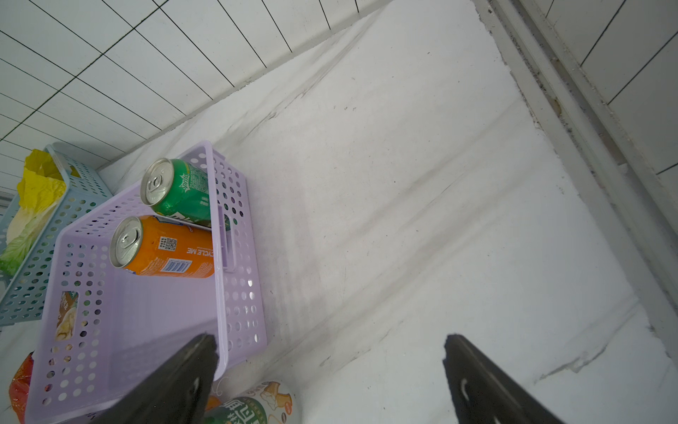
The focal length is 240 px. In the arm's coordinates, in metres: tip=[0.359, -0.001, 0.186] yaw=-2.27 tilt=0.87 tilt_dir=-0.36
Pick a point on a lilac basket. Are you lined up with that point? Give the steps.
Lilac basket: at (220, 257)
Going straight down, the gripper lands at: (392, 321)
Gap right in the image: about -0.161 m
Gap up in the image: about 0.057 m
Image right, in the arm's axes = (cos(yaw), sin(yaw)) = (cos(-2.27), sin(-2.27)) = (-0.644, -0.765)
Image up, in the arm's axes = (-sin(yaw), cos(yaw)) = (0.765, -0.644)
Move = gap right * image right + gap up * image up = -0.161 * (-0.644, -0.765) + 0.057 * (0.765, -0.644) = (0.147, 0.086) m
Target = tip + move = (0.359, -0.001) + (0.147, 0.086) = (0.506, 0.085) m
Distance to move = sqrt(0.147^2 + 0.086^2) = 0.170 m
Lined up (within 0.02 m)? 0.170 >= 0.02, so no
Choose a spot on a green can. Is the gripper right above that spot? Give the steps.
Green can: at (180, 193)
Going straight down, the gripper lands at: (392, 321)
Gap right in the image: about -0.211 m
Gap up in the image: about 0.123 m
Image right, in the arm's axes = (cos(yaw), sin(yaw)) = (cos(-2.27), sin(-2.27)) = (-0.644, -0.765)
Image up, in the arm's axes = (-sin(yaw), cos(yaw)) = (0.765, -0.644)
Move = gap right * image right + gap up * image up = -0.211 * (-0.644, -0.765) + 0.123 * (0.765, -0.644) = (0.230, 0.082) m
Target = tip + move = (0.359, -0.001) + (0.230, 0.082) = (0.589, 0.081) m
Distance to move = sqrt(0.230^2 + 0.082^2) = 0.244 m
Lined up (within 0.02 m)? 0.244 >= 0.02, so no
